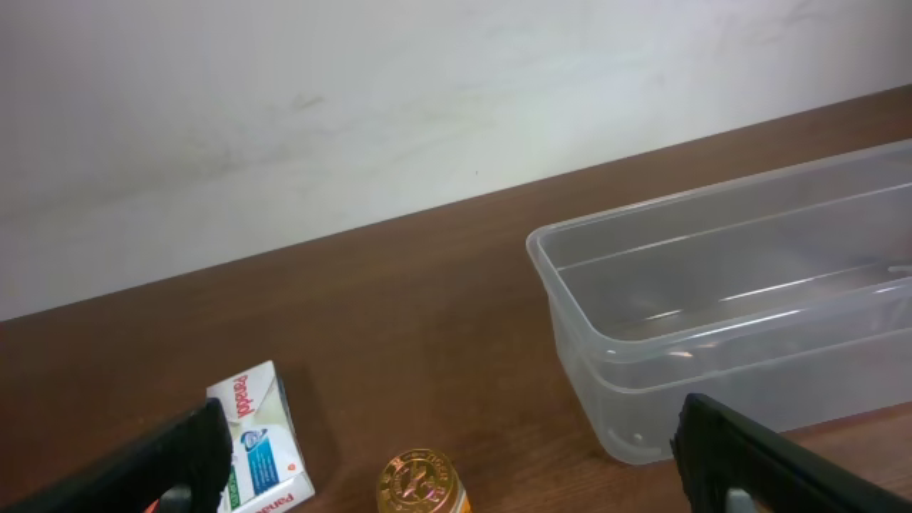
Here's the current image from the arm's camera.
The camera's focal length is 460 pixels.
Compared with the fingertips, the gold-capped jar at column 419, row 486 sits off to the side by 1.7 centimetres left.
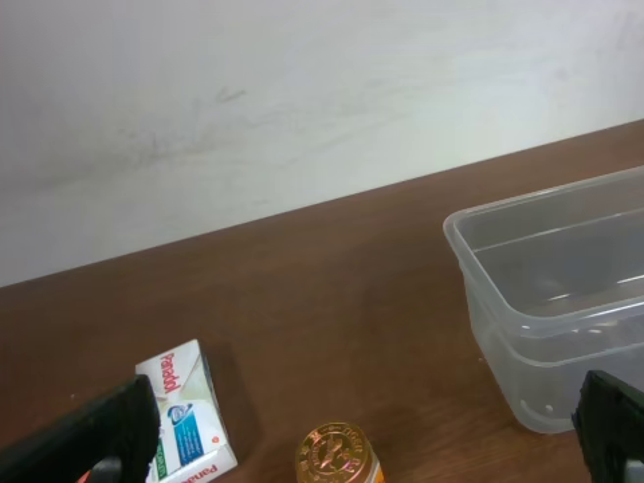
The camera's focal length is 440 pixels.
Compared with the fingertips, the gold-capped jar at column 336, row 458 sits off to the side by 1.7 centimetres left.
